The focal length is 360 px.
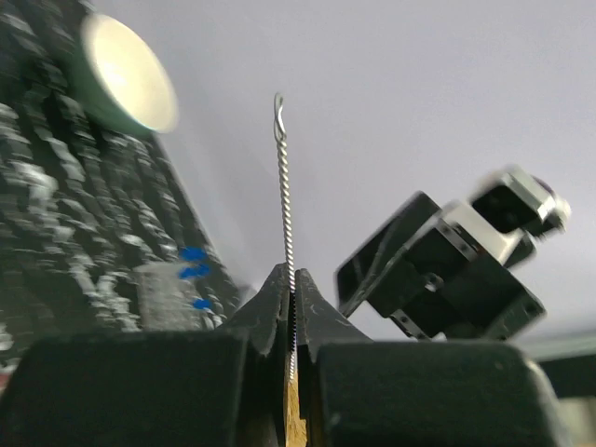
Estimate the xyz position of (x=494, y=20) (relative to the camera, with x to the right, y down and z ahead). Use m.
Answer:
(0.300, -0.319, 0.553)

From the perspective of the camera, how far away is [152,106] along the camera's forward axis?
537 millimetres

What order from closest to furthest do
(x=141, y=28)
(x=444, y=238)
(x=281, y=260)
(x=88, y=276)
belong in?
(x=444, y=238)
(x=88, y=276)
(x=141, y=28)
(x=281, y=260)

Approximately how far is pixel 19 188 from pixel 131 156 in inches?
7.67

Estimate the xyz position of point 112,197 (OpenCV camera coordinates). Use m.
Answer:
(-0.252, -0.039, 0.486)

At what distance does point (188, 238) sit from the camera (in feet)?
2.06

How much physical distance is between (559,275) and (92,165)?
830mm

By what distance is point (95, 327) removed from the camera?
40.7cm

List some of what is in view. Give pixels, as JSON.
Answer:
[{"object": "wire", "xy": [284, 186]}]

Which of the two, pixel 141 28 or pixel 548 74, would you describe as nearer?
pixel 548 74

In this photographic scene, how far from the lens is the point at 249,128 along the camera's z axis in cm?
67.3

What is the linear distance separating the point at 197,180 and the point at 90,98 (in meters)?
0.28

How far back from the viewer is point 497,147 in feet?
2.05

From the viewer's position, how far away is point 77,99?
466 mm

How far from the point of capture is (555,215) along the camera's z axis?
0.864 feet

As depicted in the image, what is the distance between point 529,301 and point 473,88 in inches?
17.58

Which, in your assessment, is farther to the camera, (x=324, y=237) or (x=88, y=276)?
(x=324, y=237)

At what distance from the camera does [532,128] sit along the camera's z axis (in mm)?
606
